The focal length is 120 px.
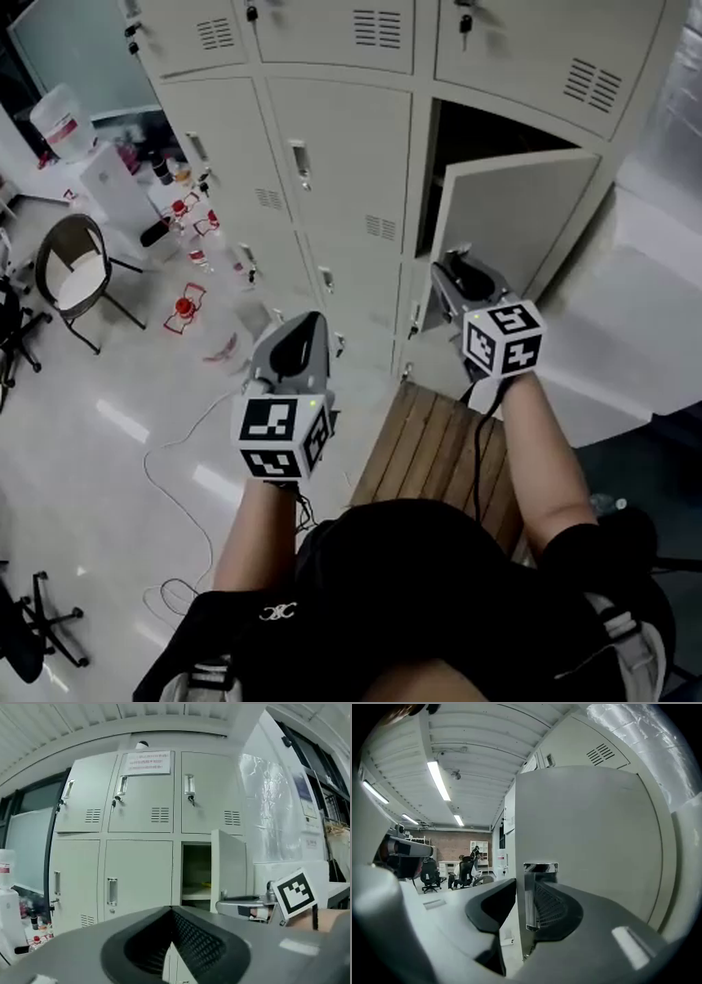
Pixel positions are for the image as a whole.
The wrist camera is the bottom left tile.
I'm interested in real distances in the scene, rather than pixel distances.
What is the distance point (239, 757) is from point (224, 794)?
39.3 cm

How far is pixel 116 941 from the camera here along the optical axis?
0.168ft

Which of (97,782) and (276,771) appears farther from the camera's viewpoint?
(276,771)

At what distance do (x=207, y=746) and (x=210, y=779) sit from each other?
978mm

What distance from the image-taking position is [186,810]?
0.474m

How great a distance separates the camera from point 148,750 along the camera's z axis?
52.9cm

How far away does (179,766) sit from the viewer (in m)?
0.511

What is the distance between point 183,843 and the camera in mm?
460

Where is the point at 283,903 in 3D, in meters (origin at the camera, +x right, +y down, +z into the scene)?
(0.174, 0.093, 0.146)

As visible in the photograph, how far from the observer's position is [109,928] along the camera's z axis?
0.210 ft

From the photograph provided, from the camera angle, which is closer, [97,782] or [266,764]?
[97,782]

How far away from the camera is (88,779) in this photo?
490 mm

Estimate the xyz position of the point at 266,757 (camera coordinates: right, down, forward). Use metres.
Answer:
(1.102, -1.059, 1.121)

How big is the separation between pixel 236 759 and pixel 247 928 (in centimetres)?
72.6

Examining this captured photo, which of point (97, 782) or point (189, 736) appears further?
point (189, 736)

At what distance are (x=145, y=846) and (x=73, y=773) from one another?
1.921 feet

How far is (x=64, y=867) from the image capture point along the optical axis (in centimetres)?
42.0
